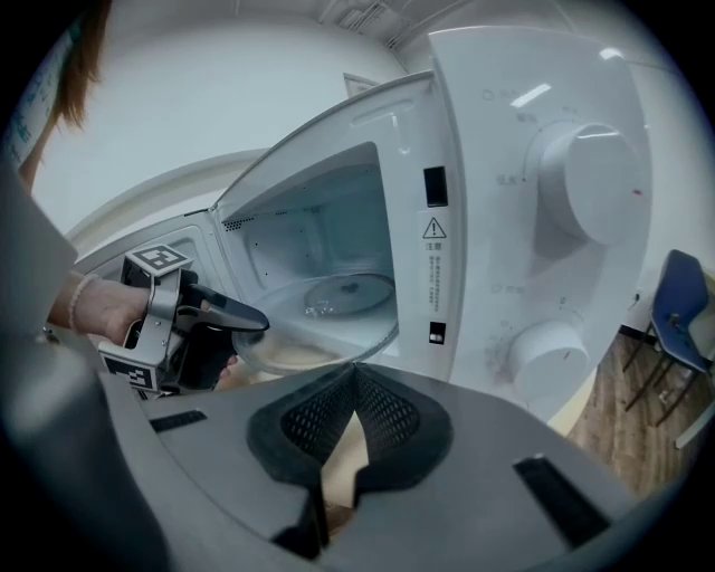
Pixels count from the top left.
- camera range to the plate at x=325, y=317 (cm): 24
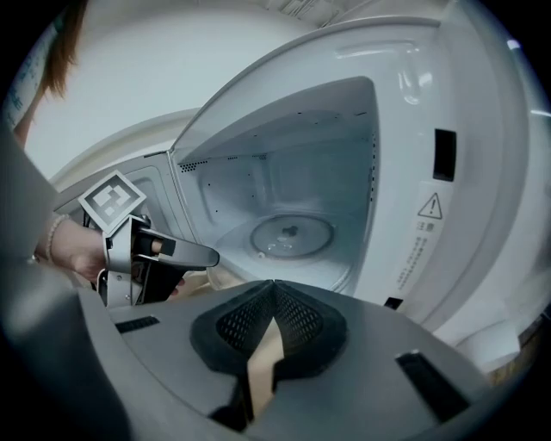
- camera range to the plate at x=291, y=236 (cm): 26
